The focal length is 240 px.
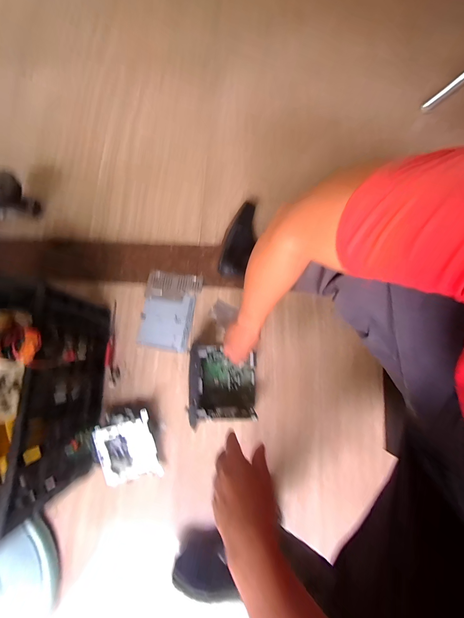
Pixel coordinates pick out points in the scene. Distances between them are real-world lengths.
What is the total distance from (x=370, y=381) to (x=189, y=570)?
64.4 centimetres

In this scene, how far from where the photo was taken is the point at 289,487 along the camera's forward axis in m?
0.581

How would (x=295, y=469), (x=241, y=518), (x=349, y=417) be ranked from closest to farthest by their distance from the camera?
(x=241, y=518) → (x=295, y=469) → (x=349, y=417)

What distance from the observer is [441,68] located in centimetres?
115.0

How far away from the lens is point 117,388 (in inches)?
27.64

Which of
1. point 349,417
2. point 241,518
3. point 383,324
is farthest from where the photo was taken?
point 349,417

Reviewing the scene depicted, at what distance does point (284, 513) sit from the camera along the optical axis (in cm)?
55.3

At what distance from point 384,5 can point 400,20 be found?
0.316 feet

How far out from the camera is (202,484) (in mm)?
586

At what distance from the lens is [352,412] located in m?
0.673

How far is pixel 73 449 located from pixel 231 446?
47.5 centimetres

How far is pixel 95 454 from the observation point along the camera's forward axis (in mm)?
626

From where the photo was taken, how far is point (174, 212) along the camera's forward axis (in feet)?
2.648

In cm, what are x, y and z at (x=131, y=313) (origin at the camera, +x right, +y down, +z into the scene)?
(-32.5, 1.3, 78.2)

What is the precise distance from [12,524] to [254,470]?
0.524 meters

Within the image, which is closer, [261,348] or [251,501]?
[251,501]

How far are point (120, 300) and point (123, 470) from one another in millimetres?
479

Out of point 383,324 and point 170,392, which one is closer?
point 383,324

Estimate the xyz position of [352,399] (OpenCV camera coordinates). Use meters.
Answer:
(0.338, 0.254, 0.684)

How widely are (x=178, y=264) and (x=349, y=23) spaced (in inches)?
56.35

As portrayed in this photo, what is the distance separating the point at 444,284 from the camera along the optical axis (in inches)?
7.64

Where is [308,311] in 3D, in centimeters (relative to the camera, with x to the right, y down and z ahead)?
(24.1, 0.7, 76.3)
